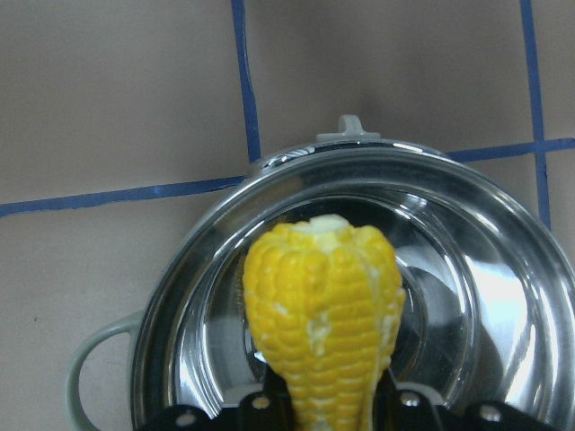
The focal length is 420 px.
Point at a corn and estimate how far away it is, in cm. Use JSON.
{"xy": [324, 295], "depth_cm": 12.4}
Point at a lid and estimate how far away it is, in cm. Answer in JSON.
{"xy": [488, 329], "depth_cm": 24.8}
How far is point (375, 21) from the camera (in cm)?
32.5
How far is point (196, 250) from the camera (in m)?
0.19
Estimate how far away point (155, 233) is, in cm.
31.9
